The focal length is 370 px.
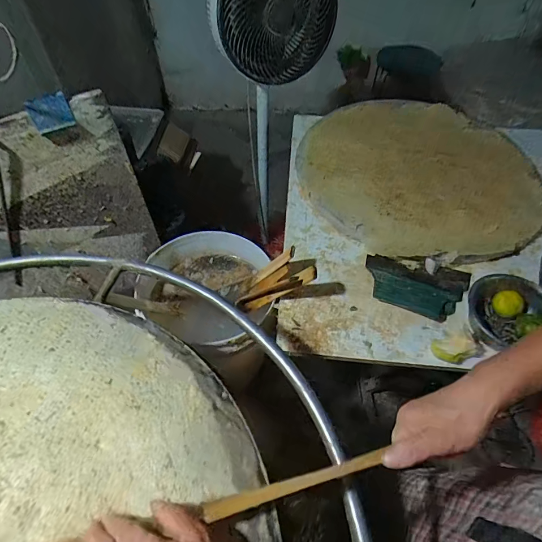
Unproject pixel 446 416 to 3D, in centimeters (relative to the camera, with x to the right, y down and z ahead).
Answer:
(16.9, 13.9, 35.7)

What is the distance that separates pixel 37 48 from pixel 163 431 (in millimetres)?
1265

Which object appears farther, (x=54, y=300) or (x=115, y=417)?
(x=54, y=300)

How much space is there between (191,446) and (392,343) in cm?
42.6

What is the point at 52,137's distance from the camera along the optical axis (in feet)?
2.235

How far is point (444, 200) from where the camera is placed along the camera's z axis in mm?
880

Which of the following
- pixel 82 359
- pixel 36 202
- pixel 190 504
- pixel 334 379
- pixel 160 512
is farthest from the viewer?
pixel 334 379

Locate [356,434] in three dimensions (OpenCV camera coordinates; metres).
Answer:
(0.291, 0.557, 1.262)

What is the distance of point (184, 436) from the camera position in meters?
0.408

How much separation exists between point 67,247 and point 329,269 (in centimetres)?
57.5

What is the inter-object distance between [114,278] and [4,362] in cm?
17.7

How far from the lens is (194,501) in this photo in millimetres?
372

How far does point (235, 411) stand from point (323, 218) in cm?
55.8

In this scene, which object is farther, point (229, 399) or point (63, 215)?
point (63, 215)

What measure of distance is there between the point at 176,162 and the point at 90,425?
1186 mm

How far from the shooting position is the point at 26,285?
81.0 cm

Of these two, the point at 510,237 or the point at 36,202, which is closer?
the point at 36,202

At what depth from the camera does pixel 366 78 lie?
8.049 feet

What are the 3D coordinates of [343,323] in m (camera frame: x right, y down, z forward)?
(0.139, 0.100, 0.708)

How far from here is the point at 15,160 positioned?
669mm

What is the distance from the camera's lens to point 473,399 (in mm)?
359

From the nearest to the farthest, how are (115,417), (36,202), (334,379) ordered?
(115,417) → (36,202) → (334,379)

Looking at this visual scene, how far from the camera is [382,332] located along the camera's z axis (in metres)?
0.700
